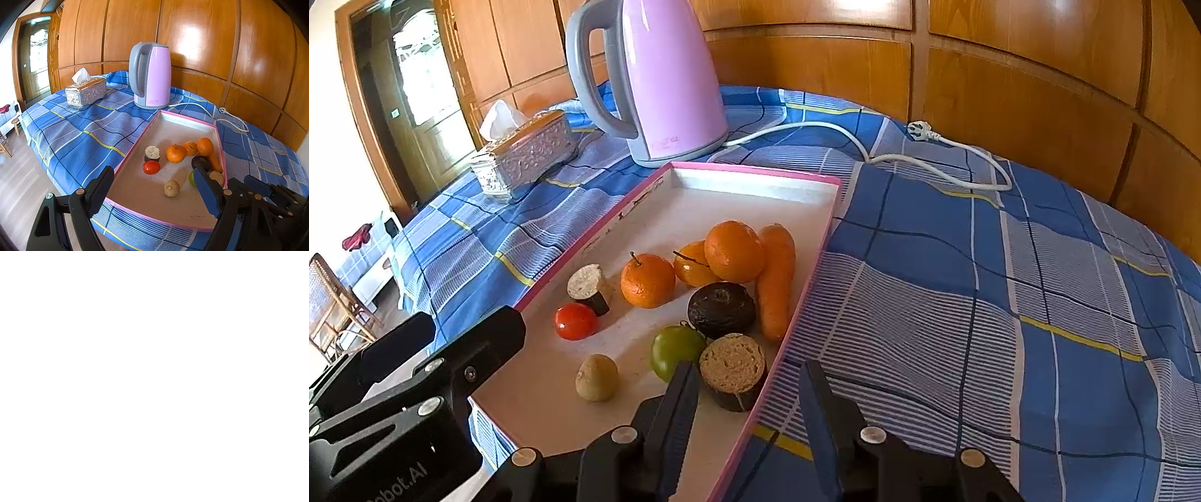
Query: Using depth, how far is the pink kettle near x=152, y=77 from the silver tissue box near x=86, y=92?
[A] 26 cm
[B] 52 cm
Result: [A]
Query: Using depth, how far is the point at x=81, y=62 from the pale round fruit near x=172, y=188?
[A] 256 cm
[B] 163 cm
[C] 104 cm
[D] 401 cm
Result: [C]
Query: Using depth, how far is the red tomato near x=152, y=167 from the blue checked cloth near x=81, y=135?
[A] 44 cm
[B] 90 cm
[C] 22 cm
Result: [C]
